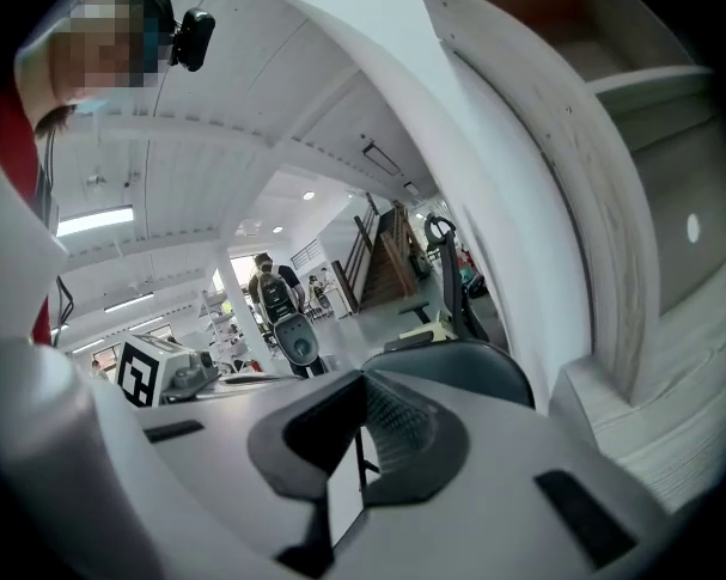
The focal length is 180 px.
Camera-to-spot at column 220, row 214 range, in m? A rough figure will do. Leave out the unit.
2.2
Camera-to-spot at column 235, row 327 range, in m? A rough figure will do. Leave out the unit.
2.9
Camera-to-spot at column 305, row 130 range, in m? A rough figure will do. Leave out the unit.
1.6
Camera-to-spot at column 261, row 147 range, in m? A rough figure will do. Leave out the unit.
1.4
Camera-to-spot at column 402, row 295 range, in m? A rough figure will do. Leave out the unit.
3.3
